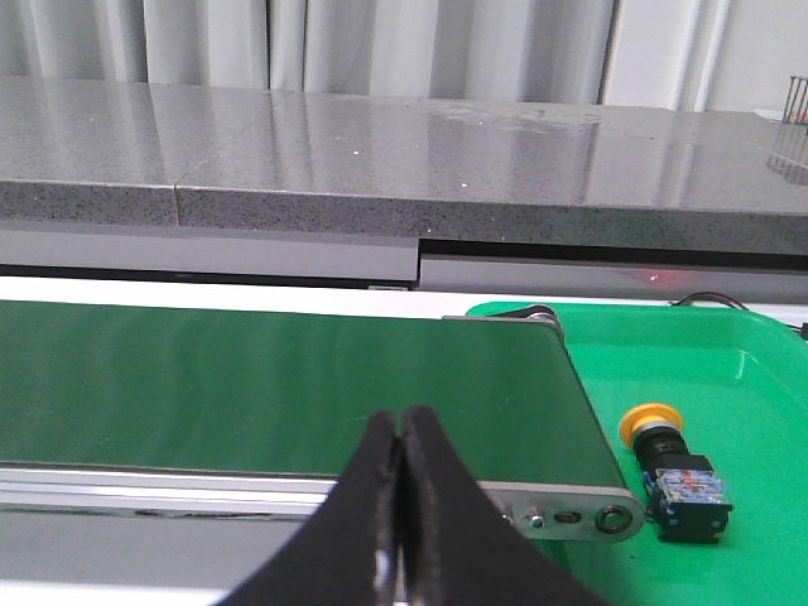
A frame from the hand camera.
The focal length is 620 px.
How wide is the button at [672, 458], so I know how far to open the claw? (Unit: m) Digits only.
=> 0.038
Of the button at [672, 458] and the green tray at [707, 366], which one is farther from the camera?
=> green tray
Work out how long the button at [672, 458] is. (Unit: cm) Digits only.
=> 8.4
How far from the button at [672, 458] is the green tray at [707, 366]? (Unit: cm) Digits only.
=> 18.2
